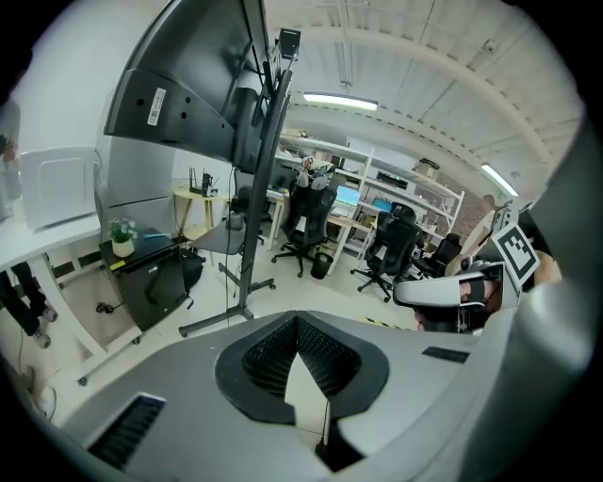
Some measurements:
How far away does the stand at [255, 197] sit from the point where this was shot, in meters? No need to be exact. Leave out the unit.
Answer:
0.6
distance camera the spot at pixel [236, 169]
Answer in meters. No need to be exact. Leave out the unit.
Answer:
1.9
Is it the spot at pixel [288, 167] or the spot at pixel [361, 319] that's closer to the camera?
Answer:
spot at pixel [361, 319]
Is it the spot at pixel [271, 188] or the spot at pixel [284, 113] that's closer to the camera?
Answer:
spot at pixel [284, 113]
